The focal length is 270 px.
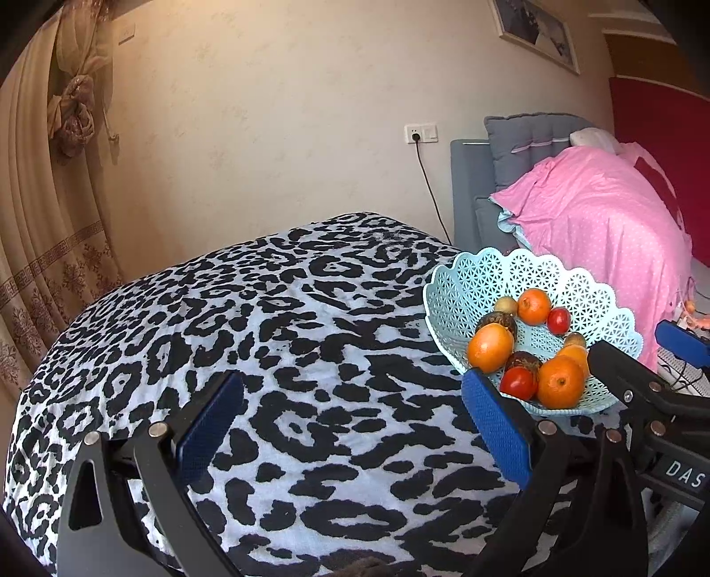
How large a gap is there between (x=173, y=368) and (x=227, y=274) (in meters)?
0.210

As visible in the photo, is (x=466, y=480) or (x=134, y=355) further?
(x=134, y=355)

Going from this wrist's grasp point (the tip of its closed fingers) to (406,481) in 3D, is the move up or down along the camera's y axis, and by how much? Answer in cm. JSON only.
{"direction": "down", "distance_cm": 8.7}

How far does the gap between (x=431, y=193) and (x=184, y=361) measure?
130.8 cm

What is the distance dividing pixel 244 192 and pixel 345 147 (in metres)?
0.474

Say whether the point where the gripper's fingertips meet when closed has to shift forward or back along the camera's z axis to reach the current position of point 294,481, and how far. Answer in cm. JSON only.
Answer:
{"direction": "forward", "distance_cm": 1.9}

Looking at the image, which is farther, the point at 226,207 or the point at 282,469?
the point at 226,207

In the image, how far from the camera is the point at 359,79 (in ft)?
3.073

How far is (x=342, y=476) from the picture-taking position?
15.2 centimetres

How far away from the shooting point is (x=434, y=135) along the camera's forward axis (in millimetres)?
1144

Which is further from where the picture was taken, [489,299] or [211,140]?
[211,140]

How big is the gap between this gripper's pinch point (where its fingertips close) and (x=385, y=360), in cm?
11.5

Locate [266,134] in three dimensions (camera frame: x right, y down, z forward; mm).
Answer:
(-348, -650, 947)

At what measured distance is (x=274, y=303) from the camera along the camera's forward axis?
327 mm

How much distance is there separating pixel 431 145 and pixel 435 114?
0.174 meters

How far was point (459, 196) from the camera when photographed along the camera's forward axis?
1.248m

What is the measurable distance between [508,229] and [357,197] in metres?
0.704

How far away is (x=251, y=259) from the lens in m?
0.455

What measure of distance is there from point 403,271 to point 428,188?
1.070 m

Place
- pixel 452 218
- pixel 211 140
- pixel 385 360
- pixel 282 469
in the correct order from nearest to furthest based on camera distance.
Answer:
1. pixel 282 469
2. pixel 385 360
3. pixel 211 140
4. pixel 452 218

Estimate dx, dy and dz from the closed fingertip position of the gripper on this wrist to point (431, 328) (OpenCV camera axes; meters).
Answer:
(0.056, -0.010, 0.055)

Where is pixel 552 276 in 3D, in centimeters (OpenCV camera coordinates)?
(23.1, -1.9, 25.3)

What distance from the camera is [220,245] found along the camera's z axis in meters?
1.080

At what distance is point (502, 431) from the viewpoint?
0.068m

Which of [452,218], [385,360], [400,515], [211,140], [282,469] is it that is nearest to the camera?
[400,515]

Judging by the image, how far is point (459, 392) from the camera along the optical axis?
7.76 inches

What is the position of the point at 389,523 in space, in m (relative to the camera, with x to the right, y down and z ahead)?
(0.023, 0.139, 0.120)
